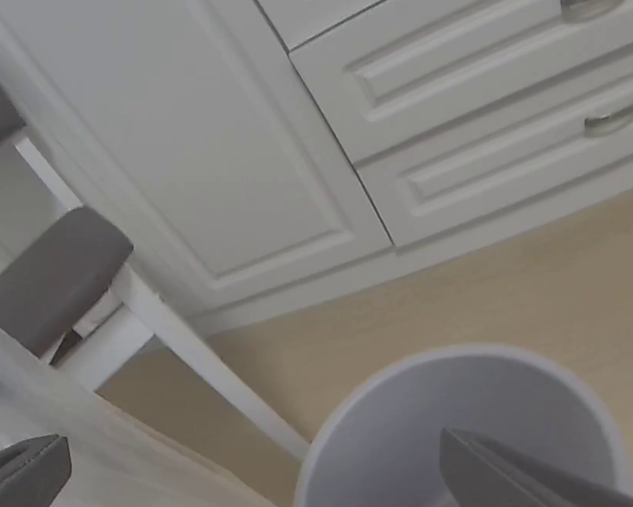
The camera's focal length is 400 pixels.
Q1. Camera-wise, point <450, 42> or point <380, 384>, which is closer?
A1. point <380, 384>

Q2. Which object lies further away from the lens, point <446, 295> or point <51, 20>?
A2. point <446, 295>

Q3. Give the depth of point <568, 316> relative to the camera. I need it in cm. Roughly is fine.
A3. ~53 centimeters

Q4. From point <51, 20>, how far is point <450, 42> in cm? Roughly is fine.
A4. ~55 centimeters

